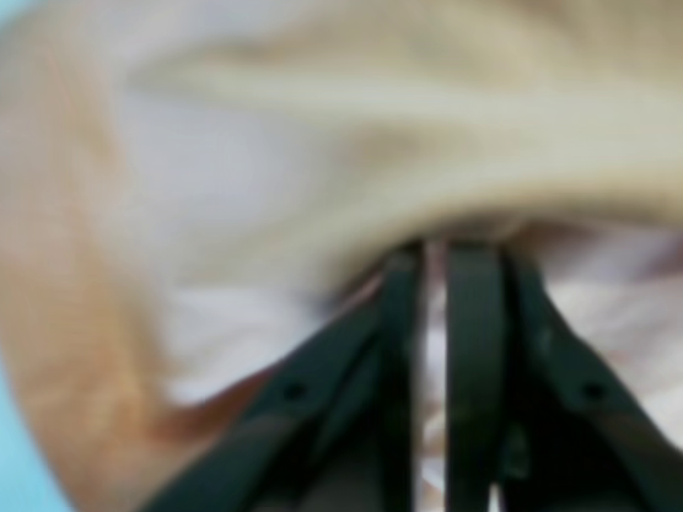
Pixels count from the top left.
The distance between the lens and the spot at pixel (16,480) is 17.7 centimetres.
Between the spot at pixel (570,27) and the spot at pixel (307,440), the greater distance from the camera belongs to the spot at pixel (570,27).
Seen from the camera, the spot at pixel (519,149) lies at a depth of 11.0 centimetres.
